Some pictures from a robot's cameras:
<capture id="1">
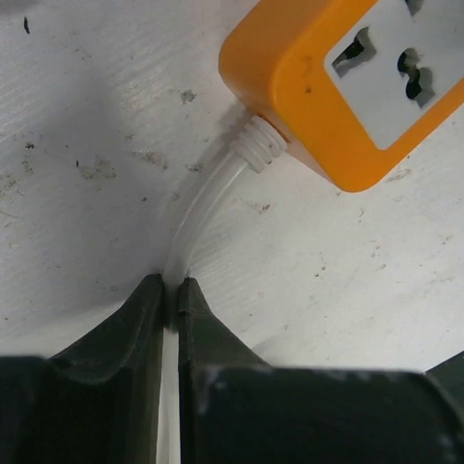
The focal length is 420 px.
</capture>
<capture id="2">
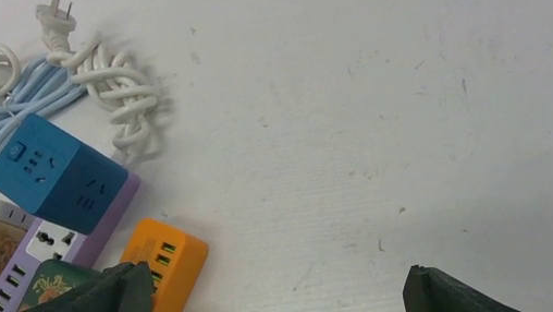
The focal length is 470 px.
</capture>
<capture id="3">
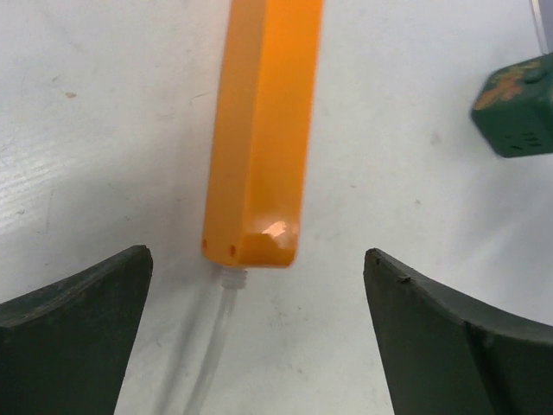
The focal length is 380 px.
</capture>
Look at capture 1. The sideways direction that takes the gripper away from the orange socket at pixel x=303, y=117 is left.
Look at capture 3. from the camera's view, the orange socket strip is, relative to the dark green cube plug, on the left.
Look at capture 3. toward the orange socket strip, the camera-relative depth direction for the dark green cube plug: closer
